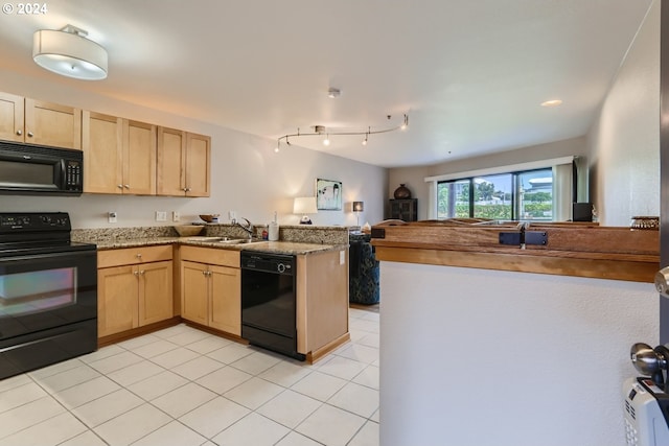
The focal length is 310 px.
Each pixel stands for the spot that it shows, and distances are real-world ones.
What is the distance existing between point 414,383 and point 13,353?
2.91m

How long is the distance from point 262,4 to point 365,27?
0.66 meters

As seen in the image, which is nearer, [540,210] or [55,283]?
[55,283]

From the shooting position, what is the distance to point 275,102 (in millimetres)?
3428

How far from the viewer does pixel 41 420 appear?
5.84 feet

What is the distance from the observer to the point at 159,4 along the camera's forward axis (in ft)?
6.04

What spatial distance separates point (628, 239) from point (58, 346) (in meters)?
3.44

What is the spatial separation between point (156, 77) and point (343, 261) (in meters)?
2.35

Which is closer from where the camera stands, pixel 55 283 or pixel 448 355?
pixel 448 355

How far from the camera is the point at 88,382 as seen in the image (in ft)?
7.16

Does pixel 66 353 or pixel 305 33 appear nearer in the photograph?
pixel 305 33

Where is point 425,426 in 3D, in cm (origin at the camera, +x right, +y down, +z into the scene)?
(26, 58, 90)

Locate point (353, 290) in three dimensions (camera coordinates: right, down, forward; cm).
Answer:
(25, 89, 411)

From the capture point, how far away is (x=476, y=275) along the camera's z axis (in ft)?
2.68

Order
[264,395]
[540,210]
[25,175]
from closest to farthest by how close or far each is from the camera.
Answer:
[264,395], [25,175], [540,210]

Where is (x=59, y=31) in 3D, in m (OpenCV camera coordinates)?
(-1.77, -1.23, 2.03)

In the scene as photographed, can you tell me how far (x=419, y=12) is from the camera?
1.90m

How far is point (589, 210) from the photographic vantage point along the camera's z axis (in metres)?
3.60

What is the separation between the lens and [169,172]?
3.42 meters

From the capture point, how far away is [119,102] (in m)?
3.34

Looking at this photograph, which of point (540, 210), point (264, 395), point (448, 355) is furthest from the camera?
point (540, 210)

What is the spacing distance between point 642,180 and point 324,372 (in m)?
2.53

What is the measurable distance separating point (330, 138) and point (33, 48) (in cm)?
351
